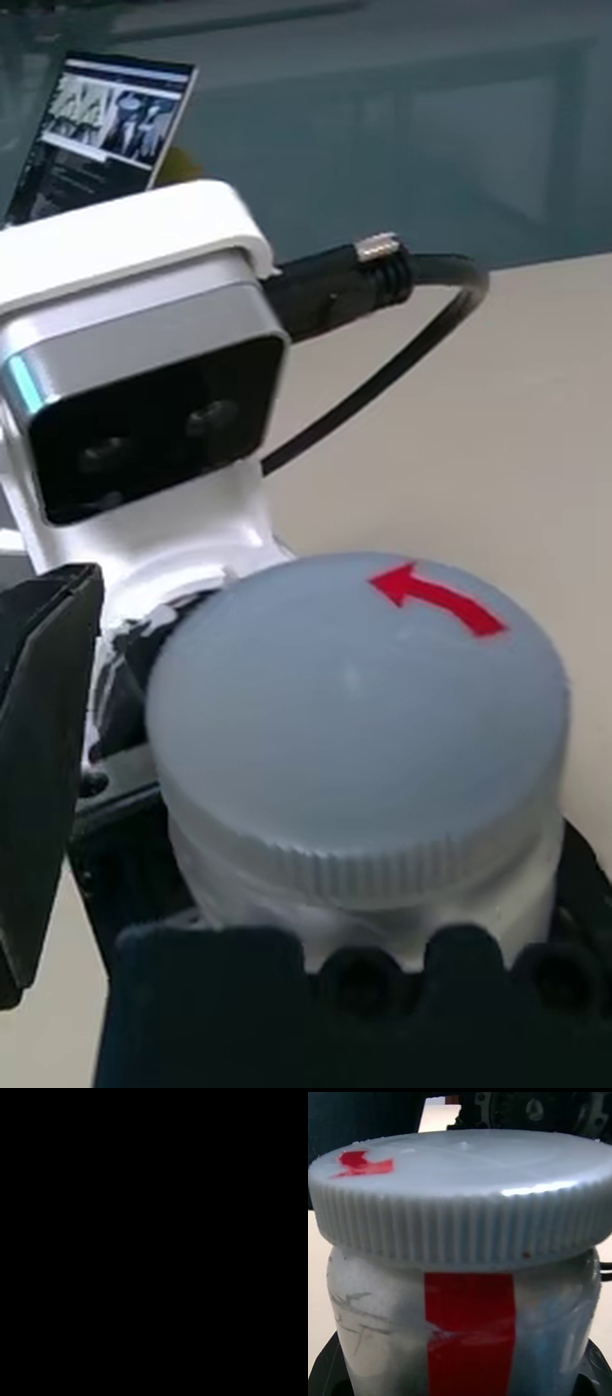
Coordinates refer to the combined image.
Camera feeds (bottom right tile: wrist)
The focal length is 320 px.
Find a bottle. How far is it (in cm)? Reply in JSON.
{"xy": [469, 1345], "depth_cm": 6.0}
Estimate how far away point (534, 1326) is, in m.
0.060
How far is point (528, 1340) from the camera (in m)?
0.061
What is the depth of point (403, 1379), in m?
0.065
